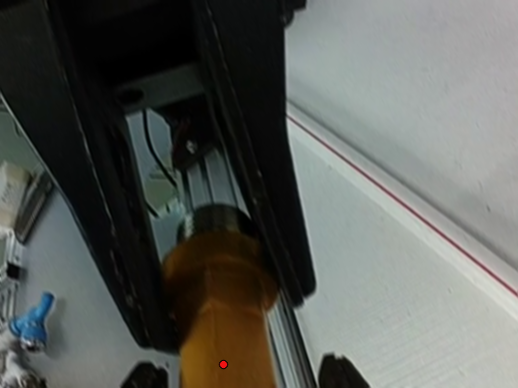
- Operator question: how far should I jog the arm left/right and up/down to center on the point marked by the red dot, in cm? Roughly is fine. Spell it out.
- left by one centimetre; up by two centimetres
